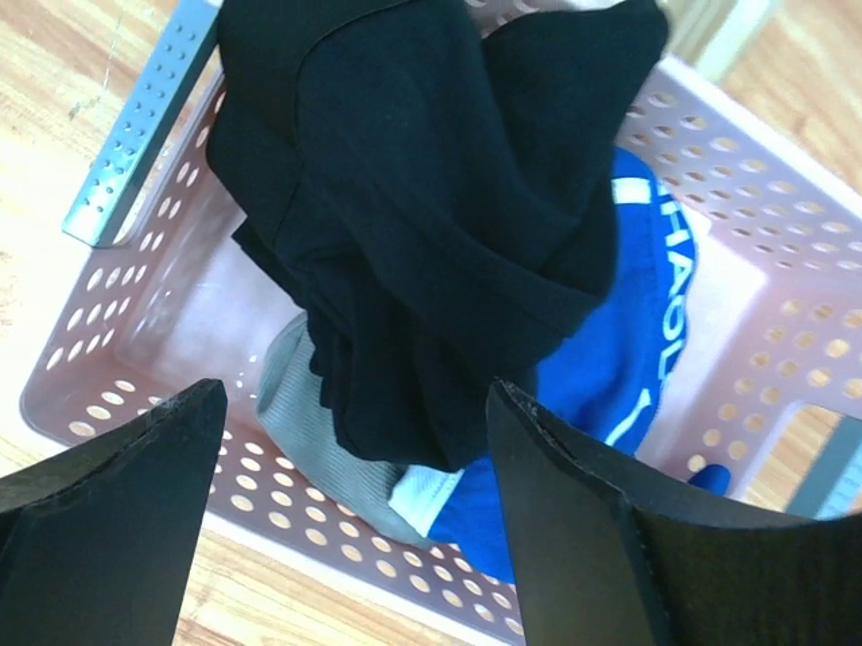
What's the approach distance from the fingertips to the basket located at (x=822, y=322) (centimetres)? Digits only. 8.7
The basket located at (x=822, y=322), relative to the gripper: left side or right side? right
